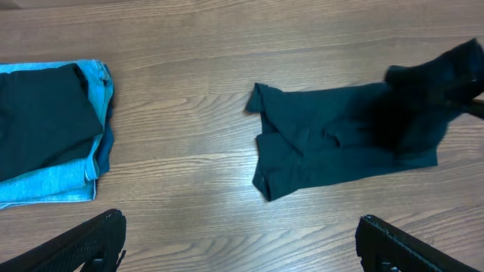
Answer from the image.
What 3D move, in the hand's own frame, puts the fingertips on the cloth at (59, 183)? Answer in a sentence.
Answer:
It's 12.0 inches left, 7.0 inches down and 10.1 inches forward in the gripper's frame.
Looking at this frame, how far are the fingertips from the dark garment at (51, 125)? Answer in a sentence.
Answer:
Measured at the fingertips, my distance to the dark garment at (51, 125) is 16.4 inches.
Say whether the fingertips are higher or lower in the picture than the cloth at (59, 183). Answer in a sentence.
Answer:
In the picture, the fingertips appear lower than the cloth at (59, 183).
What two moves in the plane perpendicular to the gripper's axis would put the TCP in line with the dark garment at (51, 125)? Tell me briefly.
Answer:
You'd move 11.8 inches left and 3.1 inches down.
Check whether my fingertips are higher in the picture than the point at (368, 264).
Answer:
Yep.
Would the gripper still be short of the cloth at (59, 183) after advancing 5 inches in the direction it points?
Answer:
yep
